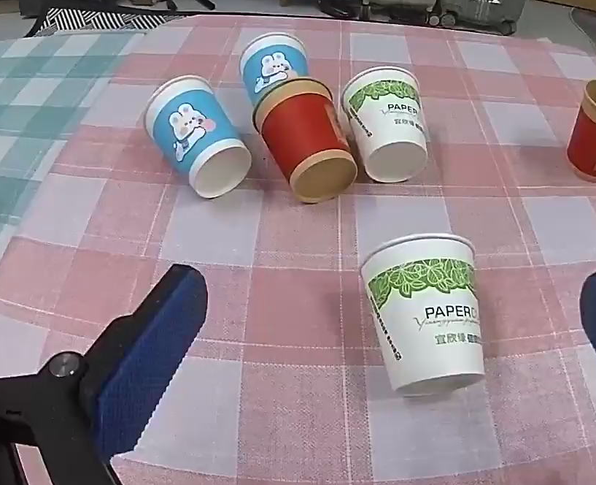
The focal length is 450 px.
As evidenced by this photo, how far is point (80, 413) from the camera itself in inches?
2.74

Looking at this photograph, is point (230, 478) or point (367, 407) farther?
point (367, 407)

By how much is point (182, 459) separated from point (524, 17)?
219.0cm

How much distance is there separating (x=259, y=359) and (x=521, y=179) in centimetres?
28.8

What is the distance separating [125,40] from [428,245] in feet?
2.378

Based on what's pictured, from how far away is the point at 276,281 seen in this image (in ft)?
1.070

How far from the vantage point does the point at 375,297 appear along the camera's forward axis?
267 mm

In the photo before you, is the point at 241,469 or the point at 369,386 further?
the point at 369,386

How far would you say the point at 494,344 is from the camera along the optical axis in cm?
28.6

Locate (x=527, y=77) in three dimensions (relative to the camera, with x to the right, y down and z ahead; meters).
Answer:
(0.299, -0.210, 0.502)

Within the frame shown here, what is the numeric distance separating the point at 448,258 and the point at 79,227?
0.964ft

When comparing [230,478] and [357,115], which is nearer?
[230,478]

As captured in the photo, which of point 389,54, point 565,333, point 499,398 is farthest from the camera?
point 389,54

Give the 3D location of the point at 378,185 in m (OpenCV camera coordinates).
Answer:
(0.070, -0.050, 0.384)

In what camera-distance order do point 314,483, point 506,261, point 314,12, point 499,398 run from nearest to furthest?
point 314,483, point 499,398, point 506,261, point 314,12

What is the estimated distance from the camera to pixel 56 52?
2.352ft

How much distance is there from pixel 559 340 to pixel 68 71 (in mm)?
798

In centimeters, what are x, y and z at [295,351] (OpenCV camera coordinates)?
(-0.4, 7.2, 29.3)

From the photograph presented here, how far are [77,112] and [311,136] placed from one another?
44.5cm

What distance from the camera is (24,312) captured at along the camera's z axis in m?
0.303

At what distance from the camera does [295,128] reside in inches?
13.64

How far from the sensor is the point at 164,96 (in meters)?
0.355

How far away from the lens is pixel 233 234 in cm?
35.4
